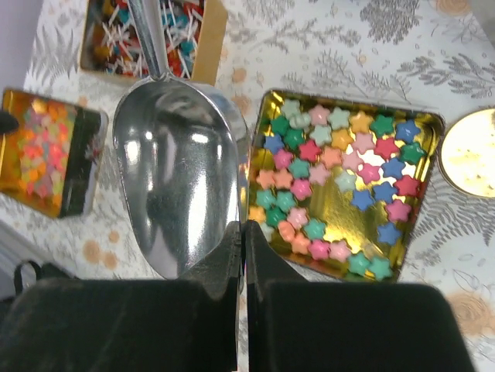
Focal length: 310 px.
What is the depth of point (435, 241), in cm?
30.7
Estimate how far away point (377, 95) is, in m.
0.32
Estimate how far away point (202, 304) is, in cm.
3.7
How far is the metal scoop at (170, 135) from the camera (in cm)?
14.3
